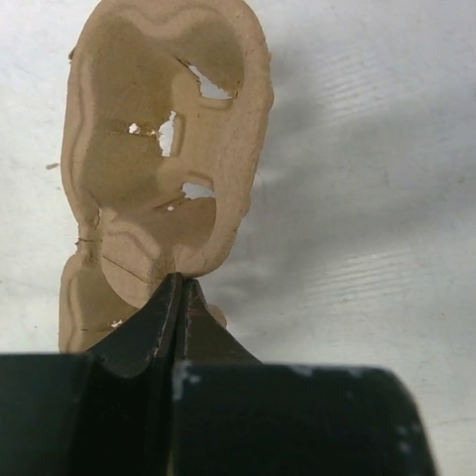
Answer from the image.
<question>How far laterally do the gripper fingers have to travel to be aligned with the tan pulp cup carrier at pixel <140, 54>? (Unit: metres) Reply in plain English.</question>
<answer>Something like 0.020m to the left.</answer>
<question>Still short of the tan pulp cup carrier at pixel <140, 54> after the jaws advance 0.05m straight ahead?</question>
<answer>yes</answer>
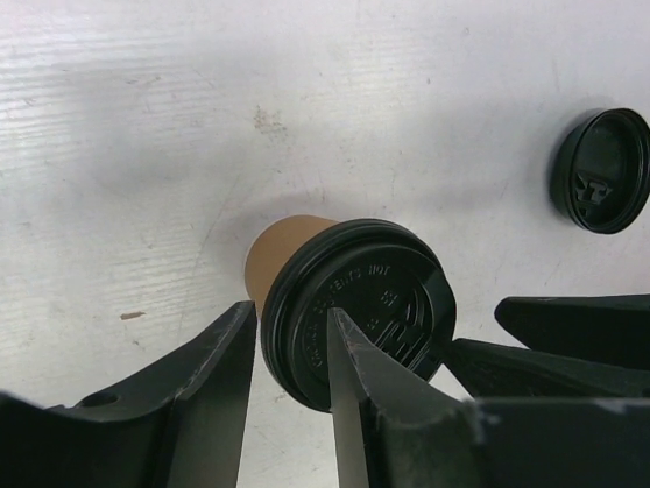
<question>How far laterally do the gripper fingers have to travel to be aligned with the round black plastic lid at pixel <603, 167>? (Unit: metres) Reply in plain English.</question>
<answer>Something like 0.232m to the right.</answer>
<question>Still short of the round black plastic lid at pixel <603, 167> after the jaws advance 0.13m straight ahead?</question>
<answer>yes</answer>
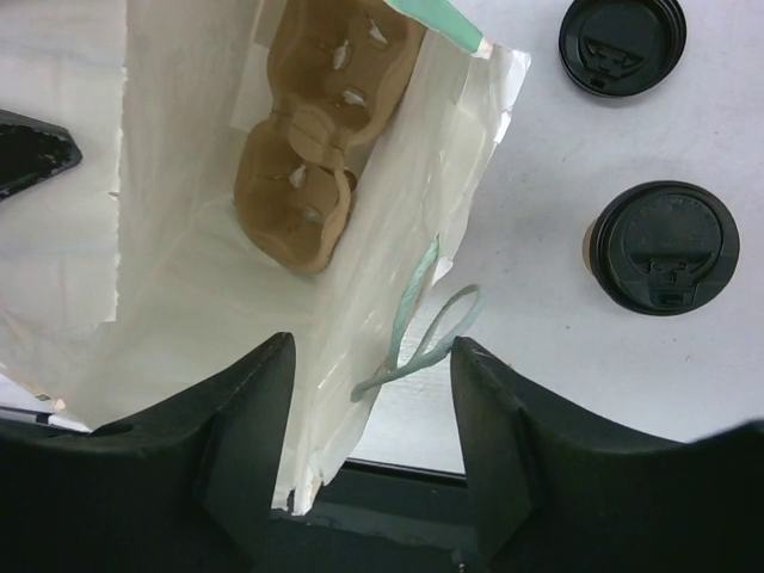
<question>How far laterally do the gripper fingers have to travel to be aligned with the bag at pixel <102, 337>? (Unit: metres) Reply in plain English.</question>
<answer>Something like 0.129m to the left.</answer>
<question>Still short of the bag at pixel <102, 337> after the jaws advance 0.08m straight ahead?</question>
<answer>no</answer>
